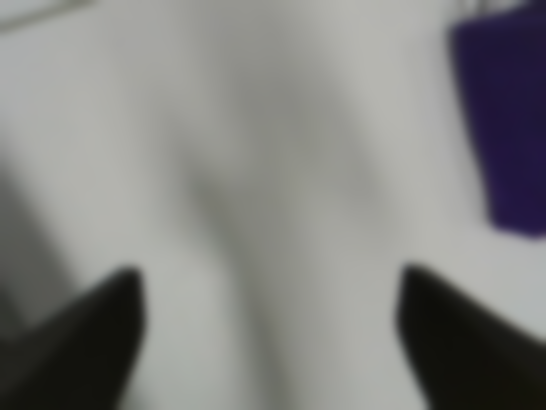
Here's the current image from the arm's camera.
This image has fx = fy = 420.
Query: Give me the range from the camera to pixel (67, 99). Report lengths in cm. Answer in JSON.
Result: {"result_cm": 27.8}
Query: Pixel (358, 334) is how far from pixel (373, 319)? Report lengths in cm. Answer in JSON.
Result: {"result_cm": 1.5}
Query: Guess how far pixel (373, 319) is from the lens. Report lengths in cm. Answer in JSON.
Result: {"result_cm": 28.9}
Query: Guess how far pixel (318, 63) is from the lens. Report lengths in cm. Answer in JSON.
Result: {"result_cm": 28.8}
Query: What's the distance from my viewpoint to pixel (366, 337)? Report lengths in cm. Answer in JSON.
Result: {"result_cm": 28.8}
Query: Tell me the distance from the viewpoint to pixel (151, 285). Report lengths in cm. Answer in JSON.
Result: {"result_cm": 27.9}
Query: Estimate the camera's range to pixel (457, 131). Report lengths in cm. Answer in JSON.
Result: {"result_cm": 29.4}
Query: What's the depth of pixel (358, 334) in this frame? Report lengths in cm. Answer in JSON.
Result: {"result_cm": 28.8}
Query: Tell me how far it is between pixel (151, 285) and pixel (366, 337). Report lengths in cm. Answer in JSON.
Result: {"result_cm": 14.9}
